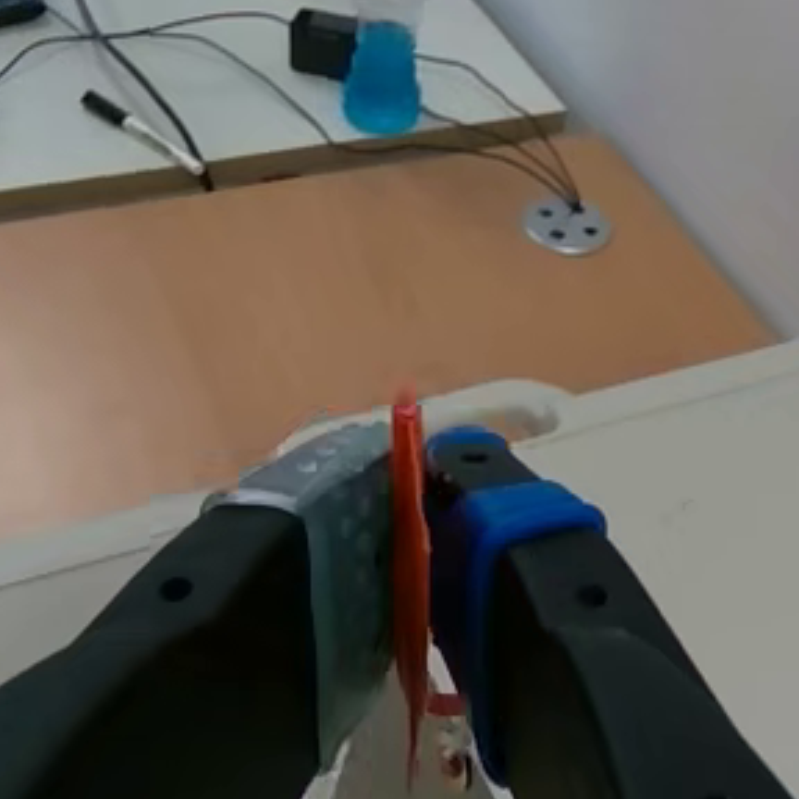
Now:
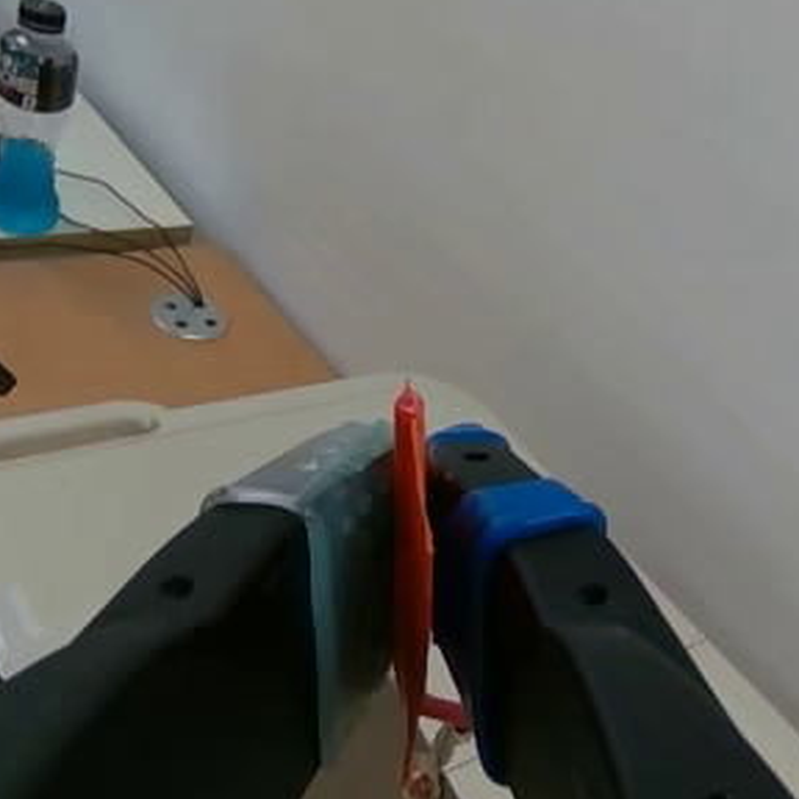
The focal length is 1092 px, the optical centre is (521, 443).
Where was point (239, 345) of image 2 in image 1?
[626, 259]
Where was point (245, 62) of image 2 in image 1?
out of view
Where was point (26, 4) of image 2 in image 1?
out of view
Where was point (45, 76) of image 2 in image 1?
out of view
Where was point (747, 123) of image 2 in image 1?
out of view
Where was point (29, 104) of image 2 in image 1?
out of view
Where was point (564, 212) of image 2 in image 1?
out of view
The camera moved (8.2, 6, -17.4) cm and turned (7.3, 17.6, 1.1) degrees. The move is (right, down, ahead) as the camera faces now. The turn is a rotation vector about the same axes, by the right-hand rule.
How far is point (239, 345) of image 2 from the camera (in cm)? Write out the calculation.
Same point in image 1: (626, 259)
Lens distortion: small
Without the rotation = (626, 259) rotated by (-7.3, -17.6, -1.1) degrees = (285, 400)
Shift in y = 400 − 345 = 55 px
Pixels from centre = 400 − 443 = -43 px
Depth = (focal length × move down − pixels from centre × move ahead) ÷ shift = (1092 × 6 − (-43) × (-17.4)) ÷ 55 = (6552 − 748.2) ÷ 55 = 5803.8 ÷ 55 = 105.5 cm
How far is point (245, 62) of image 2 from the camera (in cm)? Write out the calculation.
Same point in image 1: out of view, so can't triangulate
Estimated depth ≈ 108.9 cm
